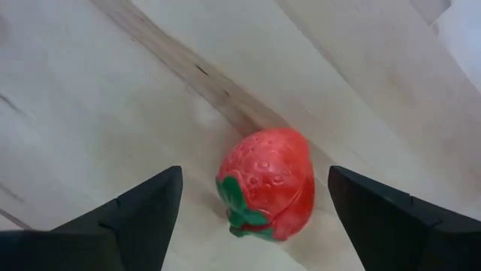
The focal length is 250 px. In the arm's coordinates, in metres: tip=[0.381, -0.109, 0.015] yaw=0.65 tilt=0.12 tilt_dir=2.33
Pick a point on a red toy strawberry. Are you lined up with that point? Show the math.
Red toy strawberry: pixel (264, 181)
Going straight down, the gripper lands at: (262, 175)
Offset right in the picture ~ 0.000 m
Offset up in the picture ~ 0.005 m, after correcting for the viewing angle (in raw pixels, the point is below the landing spot)
Picture right, in the arm's axes = (cos(yaw), sin(yaw)) = (cos(0.65), sin(0.65)) = (0.796, 0.605)
Picture up, in the arm's axes = (-sin(yaw), cos(yaw)) = (-0.605, 0.796)
Move = offset right * picture right + offset up * picture up = 0.000 * (0.796, 0.605) + 0.005 * (-0.605, 0.796) = (-0.003, 0.004) m
Goal = tip + move = (0.381, -0.109) + (-0.003, 0.004) = (0.378, -0.105) m
Length of the move = sqrt((-0.003)**2 + 0.004**2) = 0.005 m
Lined up (within 0.02 m)? 0.005 < 0.02, so yes
